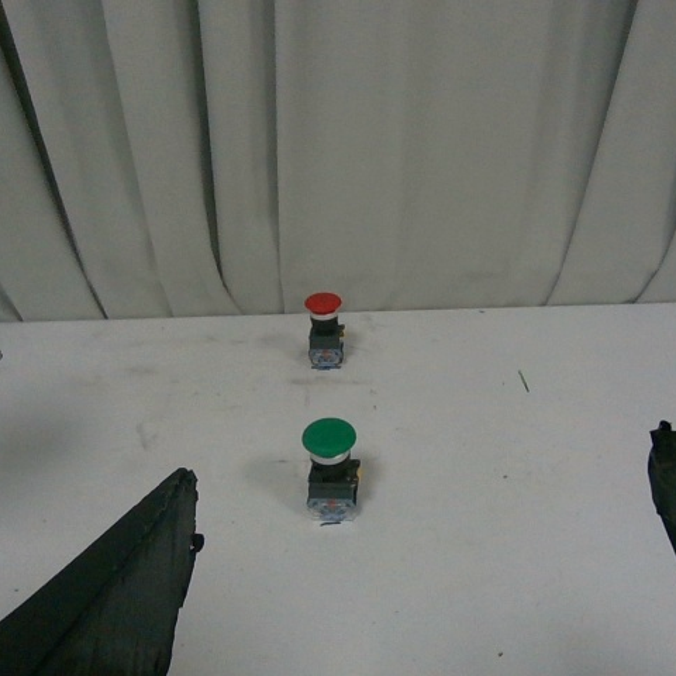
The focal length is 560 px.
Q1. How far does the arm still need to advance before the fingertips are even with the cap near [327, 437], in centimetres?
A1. 23.5

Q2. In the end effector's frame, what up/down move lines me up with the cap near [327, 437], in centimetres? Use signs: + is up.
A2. -18.5

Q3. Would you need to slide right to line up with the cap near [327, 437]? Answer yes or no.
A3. No.

